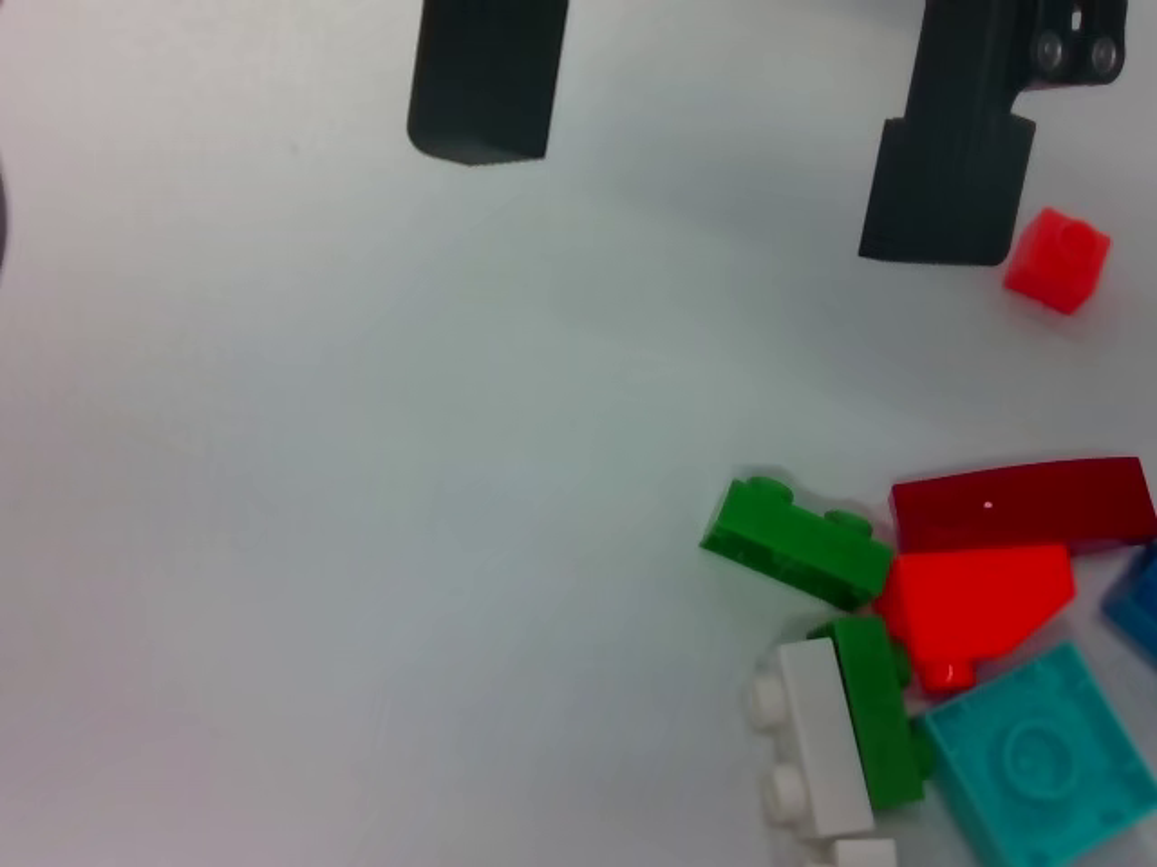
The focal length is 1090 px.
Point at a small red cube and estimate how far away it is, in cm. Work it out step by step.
Position in the image: (1054, 261)
Opposite edges: (1039, 305), (1077, 221)
Apparent span = sqrt((1077 - 1039)^2 + (305 - 221)^2) = 92 px
Real span ≈ 1.8 cm
Depth = focal length * real span / apparent span = 1090 * 1.8 / 92 = 21.3 cm
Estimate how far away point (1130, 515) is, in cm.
20.3
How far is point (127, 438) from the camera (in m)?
0.203
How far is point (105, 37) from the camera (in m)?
0.233
